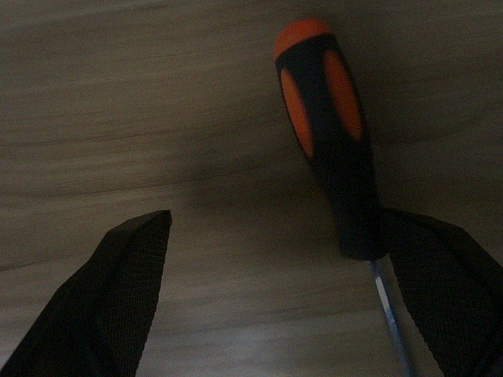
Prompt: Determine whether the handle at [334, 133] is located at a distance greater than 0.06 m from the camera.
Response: Yes.

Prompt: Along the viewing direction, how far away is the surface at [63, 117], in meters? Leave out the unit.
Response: 0.129

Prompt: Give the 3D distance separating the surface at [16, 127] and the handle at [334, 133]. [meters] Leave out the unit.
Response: 0.133

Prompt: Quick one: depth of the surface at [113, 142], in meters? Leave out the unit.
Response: 0.126

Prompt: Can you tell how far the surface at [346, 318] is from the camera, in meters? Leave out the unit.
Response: 0.116

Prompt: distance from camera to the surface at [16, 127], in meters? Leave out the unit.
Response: 0.132

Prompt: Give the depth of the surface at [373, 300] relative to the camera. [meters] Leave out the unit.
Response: 0.115

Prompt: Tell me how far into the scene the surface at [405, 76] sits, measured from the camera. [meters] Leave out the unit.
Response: 0.113

